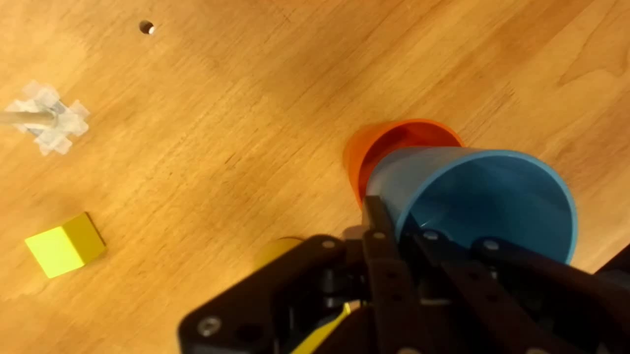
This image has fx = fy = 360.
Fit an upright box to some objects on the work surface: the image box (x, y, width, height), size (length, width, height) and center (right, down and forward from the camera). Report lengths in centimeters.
yellow cube: [25, 212, 80, 66], [3.5, 3.4, 2.9], [-18.7, 5.0, 27.7] cm

